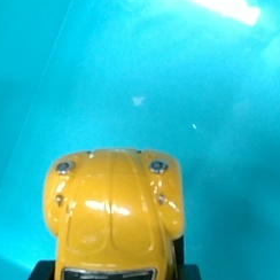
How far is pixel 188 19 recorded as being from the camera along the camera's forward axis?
0.922 feet

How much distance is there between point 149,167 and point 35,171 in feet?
0.61

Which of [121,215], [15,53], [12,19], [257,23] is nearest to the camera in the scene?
[121,215]

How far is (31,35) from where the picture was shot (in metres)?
0.26

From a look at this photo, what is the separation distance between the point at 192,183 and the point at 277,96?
0.08m

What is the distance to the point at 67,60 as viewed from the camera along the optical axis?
296mm

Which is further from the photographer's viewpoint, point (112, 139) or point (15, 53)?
point (112, 139)

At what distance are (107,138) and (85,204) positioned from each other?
0.542ft

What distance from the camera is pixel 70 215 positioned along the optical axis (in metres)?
0.14

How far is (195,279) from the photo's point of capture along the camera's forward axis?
147 millimetres

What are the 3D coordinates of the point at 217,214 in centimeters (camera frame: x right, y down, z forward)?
(5.3, 5.0, 30.4)

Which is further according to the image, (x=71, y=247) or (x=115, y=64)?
(x=115, y=64)

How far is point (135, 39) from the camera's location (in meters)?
0.29

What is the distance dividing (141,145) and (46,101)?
0.07m

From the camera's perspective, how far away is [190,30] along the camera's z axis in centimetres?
28.2

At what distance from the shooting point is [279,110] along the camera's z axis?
28.4cm

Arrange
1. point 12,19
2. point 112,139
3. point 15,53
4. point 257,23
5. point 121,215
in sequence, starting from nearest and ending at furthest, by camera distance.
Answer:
point 121,215
point 12,19
point 15,53
point 257,23
point 112,139

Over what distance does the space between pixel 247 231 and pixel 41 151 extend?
0.15 m

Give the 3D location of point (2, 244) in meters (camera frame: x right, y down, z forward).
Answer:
(-0.102, 0.078, 0.330)

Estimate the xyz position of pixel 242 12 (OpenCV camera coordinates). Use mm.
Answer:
(64, -80, 275)

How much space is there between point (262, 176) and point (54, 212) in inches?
7.22

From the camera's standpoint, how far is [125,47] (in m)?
0.29

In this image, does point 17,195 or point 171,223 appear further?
point 17,195
